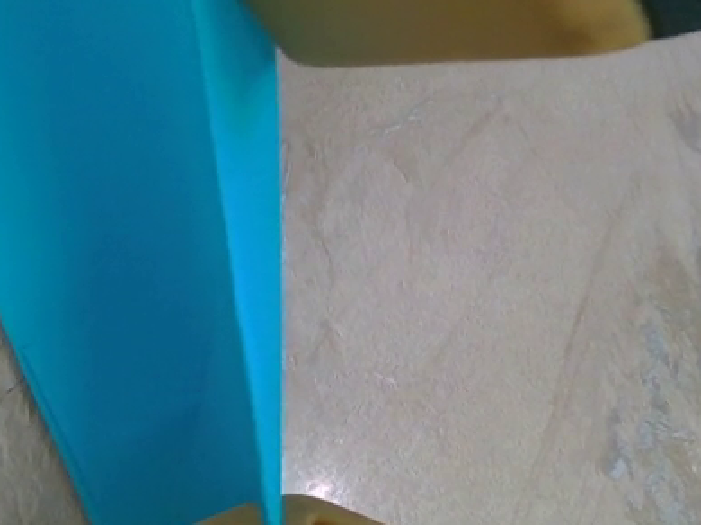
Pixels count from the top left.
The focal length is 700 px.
which of pixel (x=106, y=187) and pixel (x=450, y=223) does the camera see from farther away
Answer:
Pixel (x=450, y=223)
Kindly provide the distance between the paper at (x=132, y=207) and pixel (x=297, y=365).
Answer:
1.6 inches
Tell me which of the paper at (x=132, y=207) and pixel (x=577, y=200) is more distant from the lens.
Answer:
Pixel (x=577, y=200)
